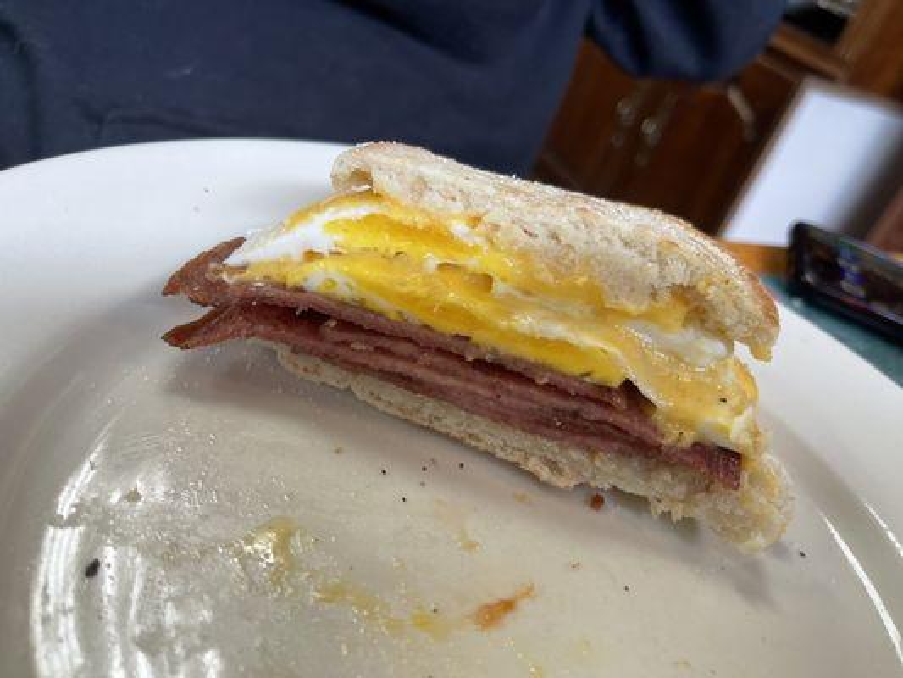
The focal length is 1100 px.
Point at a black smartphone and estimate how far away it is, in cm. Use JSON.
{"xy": [847, 278], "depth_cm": 37.5}
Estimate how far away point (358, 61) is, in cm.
36.8
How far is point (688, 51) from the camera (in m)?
0.449
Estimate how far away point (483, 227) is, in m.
0.270
